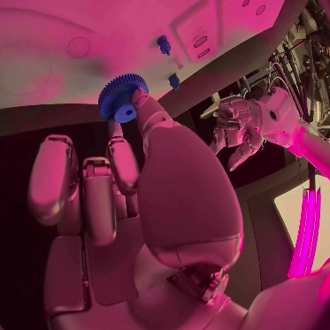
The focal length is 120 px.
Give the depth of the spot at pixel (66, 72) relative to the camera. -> approx. 85 mm
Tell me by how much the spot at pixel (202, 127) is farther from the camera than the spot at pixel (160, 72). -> approx. 2371 mm
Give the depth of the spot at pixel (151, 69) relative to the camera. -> approx. 171 mm
